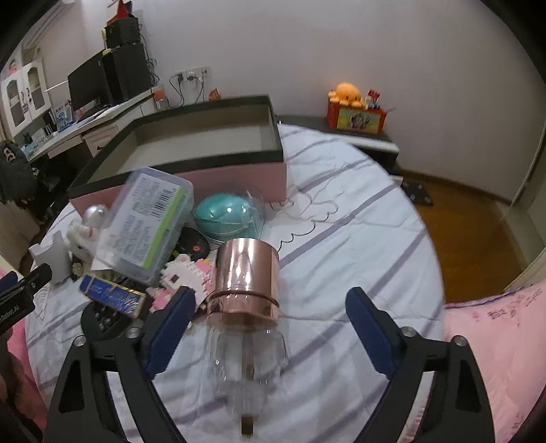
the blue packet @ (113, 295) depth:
12.4 cm
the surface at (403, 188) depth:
131.0 cm
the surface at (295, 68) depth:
96.6 cm
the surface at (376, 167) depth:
26.1 cm
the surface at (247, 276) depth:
12.2 cm
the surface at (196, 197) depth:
20.5 cm
